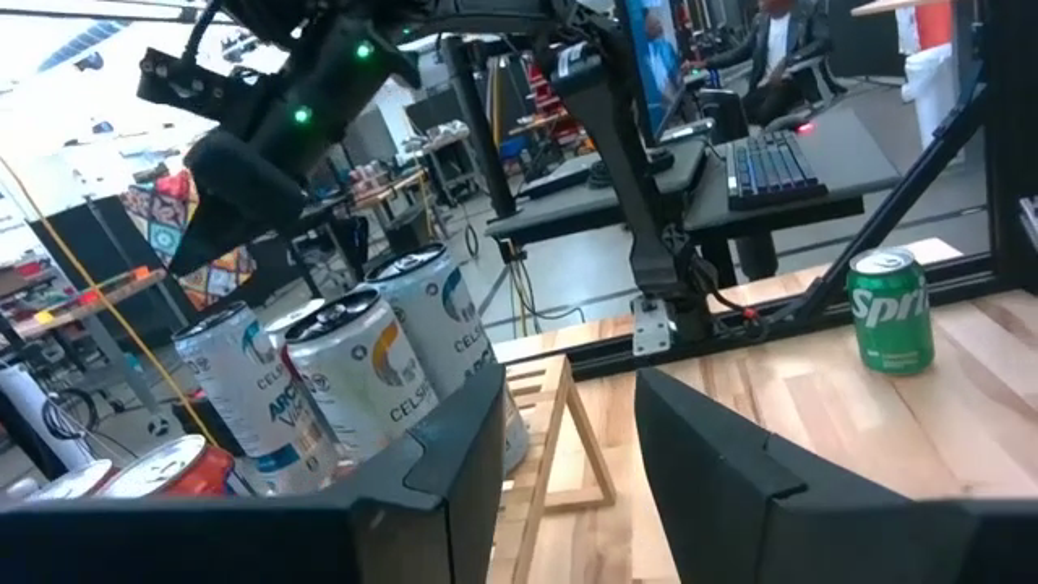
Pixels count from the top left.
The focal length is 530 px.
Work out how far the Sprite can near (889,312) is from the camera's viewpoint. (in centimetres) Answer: 51.2
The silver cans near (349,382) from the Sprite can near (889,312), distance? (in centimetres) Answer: 51.3
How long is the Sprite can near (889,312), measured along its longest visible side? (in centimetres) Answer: 13.4
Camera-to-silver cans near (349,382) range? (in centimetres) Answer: 26.0
